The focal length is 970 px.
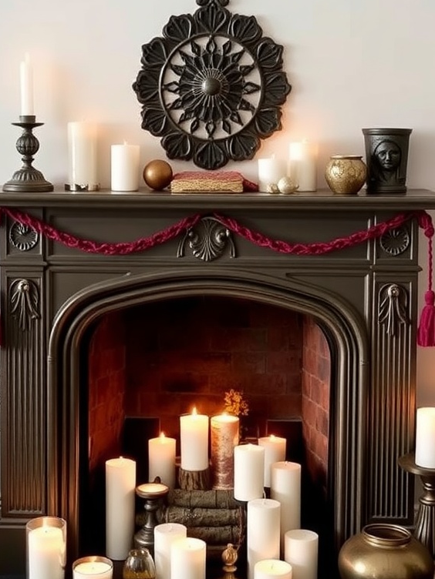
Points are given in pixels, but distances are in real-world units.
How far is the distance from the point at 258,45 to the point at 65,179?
2.59ft

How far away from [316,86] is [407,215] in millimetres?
571

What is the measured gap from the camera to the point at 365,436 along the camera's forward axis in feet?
10.1

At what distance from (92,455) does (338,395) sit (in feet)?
2.87

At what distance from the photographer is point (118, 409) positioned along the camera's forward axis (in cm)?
354

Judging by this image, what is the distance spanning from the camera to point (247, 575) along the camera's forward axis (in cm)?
307

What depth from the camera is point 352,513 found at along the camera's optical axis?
311 centimetres

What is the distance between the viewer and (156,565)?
3039mm

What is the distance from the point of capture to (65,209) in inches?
120

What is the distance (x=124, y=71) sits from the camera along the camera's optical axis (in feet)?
10.7

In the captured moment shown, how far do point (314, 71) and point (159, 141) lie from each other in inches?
22.3

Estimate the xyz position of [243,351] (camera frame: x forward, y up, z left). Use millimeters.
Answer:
(3506, -225, -94)

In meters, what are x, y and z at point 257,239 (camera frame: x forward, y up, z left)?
(3.01, 0.15, -0.13)

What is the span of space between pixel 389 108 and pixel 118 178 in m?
0.93

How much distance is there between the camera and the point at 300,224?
9.99 ft

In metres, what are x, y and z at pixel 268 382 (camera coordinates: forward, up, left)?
(3.55, -0.34, -0.19)

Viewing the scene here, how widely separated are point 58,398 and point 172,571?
0.66 metres

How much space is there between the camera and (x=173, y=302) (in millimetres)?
3512
